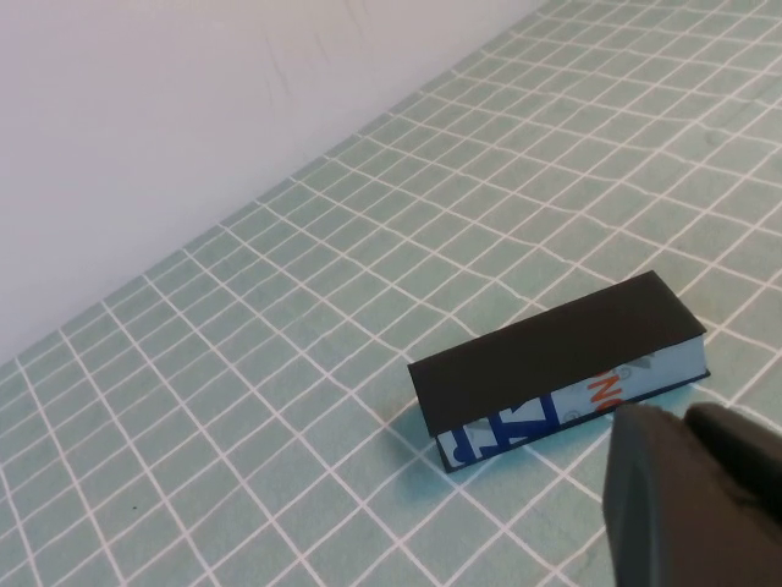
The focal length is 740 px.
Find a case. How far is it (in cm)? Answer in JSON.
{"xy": [555, 360], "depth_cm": 44.7}
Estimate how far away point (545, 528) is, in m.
0.407
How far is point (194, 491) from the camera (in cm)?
51.9
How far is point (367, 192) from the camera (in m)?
0.747
